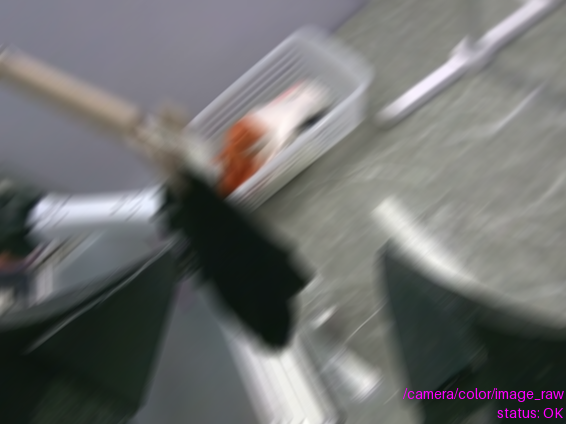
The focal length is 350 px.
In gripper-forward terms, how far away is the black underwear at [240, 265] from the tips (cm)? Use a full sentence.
Along the tool axis, the black underwear at [240, 265] sits beyond the tool tip by 5.0 cm.
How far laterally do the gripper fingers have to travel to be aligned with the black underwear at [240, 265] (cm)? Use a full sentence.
The side-to-side move that centers the gripper on the black underwear at [240, 265] is 3.1 cm to the left.
